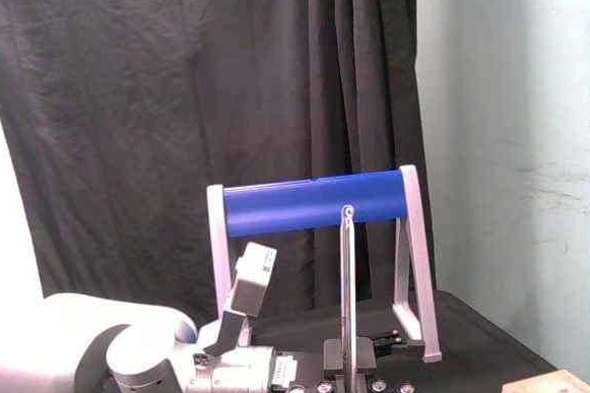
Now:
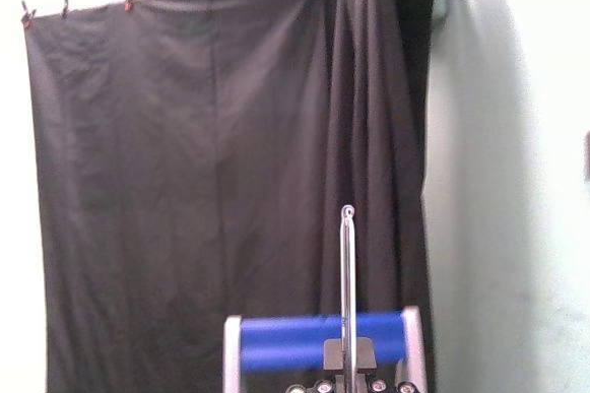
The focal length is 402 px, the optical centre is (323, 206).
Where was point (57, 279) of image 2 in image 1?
[36, 198]
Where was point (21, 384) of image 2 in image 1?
[20, 303]
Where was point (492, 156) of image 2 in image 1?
[489, 21]
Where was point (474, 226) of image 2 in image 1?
[470, 105]
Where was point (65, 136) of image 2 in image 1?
[15, 40]
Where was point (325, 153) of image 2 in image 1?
[306, 35]
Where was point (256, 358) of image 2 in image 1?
[244, 224]
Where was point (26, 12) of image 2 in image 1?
out of view
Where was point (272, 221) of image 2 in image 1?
[255, 118]
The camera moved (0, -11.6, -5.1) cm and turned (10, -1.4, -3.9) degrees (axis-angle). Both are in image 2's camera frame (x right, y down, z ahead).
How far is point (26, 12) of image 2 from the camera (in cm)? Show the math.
In image 1: out of view, so can't triangulate
Depth by eye ≈ 146.7 cm
